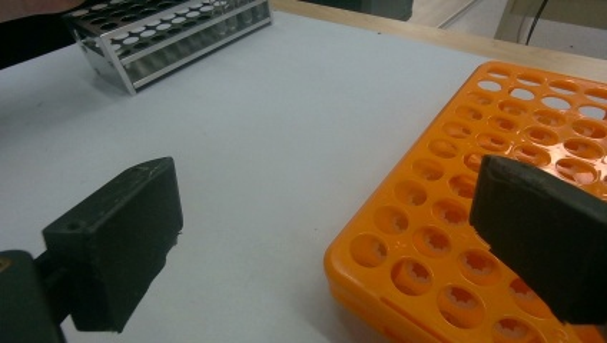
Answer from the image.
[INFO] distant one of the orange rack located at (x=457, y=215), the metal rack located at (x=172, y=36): The metal rack.
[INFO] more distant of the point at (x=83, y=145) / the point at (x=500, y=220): The point at (x=83, y=145).
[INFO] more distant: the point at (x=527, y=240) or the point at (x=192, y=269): The point at (x=192, y=269).
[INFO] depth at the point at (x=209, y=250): 21.6 cm.
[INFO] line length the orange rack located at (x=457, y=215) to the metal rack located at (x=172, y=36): 36.8 cm.
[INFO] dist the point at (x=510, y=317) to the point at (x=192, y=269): 17.9 cm.
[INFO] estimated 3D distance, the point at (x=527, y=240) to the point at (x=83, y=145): 36.3 cm.
